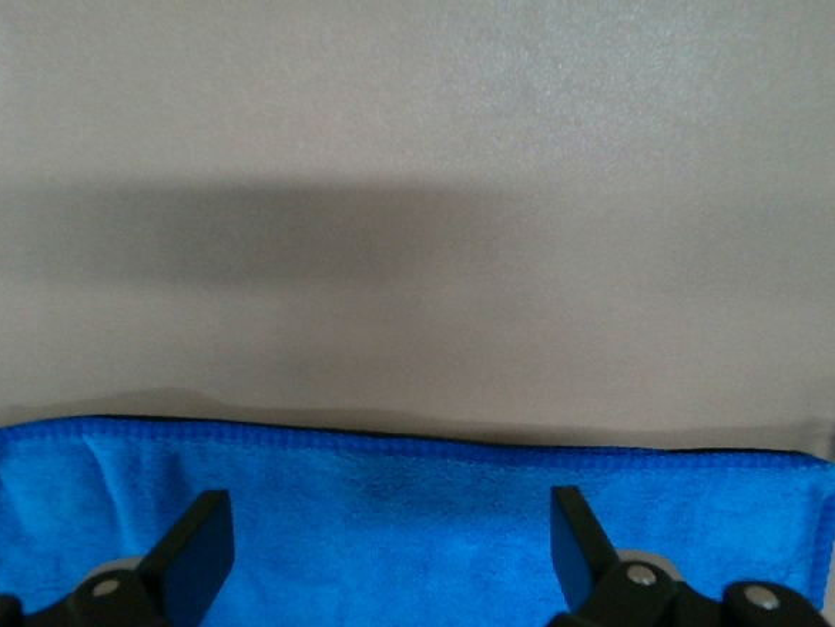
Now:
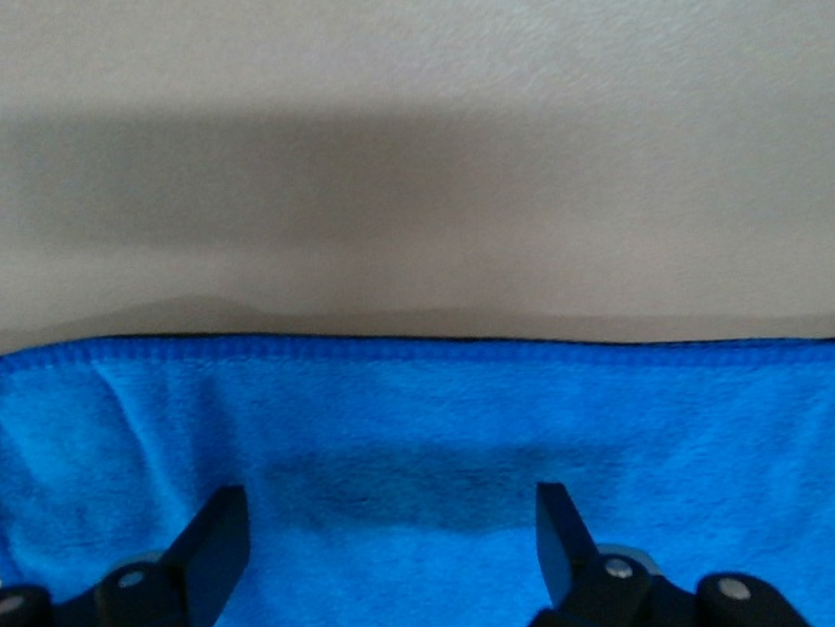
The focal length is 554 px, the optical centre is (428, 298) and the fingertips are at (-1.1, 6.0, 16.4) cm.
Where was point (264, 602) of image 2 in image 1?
out of view
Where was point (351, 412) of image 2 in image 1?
[287, 488]
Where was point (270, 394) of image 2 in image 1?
[223, 469]
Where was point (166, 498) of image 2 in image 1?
[130, 551]
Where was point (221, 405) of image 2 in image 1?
[183, 476]
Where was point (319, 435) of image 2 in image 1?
[261, 505]
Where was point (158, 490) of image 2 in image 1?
[125, 545]
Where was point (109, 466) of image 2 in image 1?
[86, 522]
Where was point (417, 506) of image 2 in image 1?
[339, 571]
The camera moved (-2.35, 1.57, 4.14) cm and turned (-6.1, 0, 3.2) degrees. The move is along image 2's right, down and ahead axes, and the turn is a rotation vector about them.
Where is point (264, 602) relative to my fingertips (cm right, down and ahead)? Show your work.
Match in image 1: out of view, so can't triangulate
Depth ≈ 17.8 cm
Right of the camera = (x − centre x) × depth ÷ focal length = (264 − 428) × 17.8 ÷ 554 = -5.3 cm
Down from the camera = (y − centre y) × depth ÷ focal length = (602 − 298) × 17.8 ÷ 554 = 9.8 cm
Offset = (right, down, depth) − fingertips = (-5.3, 9.8, 17.8) − (-1.1, 6.0, 16.4) = (-4.2, 3.8, 1.4) cm
Between the fingers? no
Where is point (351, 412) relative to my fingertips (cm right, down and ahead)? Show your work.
Match in image 1: (287, 488)
Lens distortion: small
With the camera's turn undone = (287, 488) rotated by (6.1, 0, -3.2) degrees = (300, 431)
Disparity in x = 300 − 351 = -51 px
Pixels from centre = 300 − 428 = -128 px
Depth = (focal length × move right − pixels from centre × move ahead) ÷ disparity = (554 × (-2.35) − (-128) × 4.14) ÷ (-51) = (-1301.9 − (-529.92)) ÷ (-51) = -771.98 ÷ (-51) = 15.1 cm
Right of the camera = (x − centre x) × depth ÷ focal length = (351 − 428) × 15.1 ÷ 554 = -2.1 cm
Down from the camera = (y − centre y) × depth ÷ focal length = (412 − 298) × 15.1 ÷ 554 = 3.1 cm
Offset = (right, down, depth) − fingertips = (-2.1, 3.1, 15.1) − (-1.1, 6.0, 16.4) = (-1.0, -2.9, -1.3) cm
Between the fingers? no
